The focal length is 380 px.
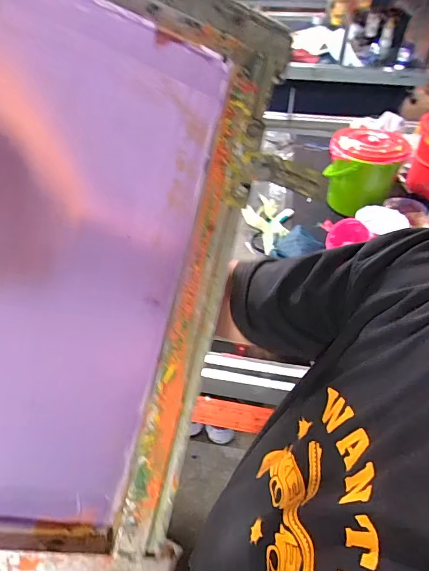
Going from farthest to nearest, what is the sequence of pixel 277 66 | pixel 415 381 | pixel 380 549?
pixel 277 66
pixel 415 381
pixel 380 549

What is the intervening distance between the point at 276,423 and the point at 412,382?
0.206 metres

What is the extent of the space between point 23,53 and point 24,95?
0.037 m

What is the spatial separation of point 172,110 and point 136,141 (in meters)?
0.047

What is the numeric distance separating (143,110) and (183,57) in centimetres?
7.0

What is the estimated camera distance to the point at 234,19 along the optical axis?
352mm

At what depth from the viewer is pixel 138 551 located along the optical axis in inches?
12.19

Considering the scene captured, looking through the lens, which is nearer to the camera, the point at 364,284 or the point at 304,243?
the point at 364,284

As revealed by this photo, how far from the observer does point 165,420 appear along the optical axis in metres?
0.319

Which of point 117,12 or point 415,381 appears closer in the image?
point 415,381

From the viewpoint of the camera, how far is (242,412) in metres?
1.044

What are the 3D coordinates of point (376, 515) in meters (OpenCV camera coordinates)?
(0.093, 0.132, 0.218)

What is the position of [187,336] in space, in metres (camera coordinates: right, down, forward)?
(-0.023, 0.044, 0.329)

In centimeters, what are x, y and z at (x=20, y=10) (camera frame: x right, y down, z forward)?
(-16.6, -23.5, 32.5)

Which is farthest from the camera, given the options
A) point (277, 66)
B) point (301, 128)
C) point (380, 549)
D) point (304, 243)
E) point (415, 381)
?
point (301, 128)

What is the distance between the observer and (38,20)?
328 mm

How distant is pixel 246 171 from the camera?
349mm

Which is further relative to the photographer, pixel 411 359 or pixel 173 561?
pixel 173 561

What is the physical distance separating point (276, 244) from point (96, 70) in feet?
2.482

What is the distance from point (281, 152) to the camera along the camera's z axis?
1.529 metres

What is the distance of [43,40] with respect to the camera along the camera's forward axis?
12.91 inches

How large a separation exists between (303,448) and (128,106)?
340 millimetres

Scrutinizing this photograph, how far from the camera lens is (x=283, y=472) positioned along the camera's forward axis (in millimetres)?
340
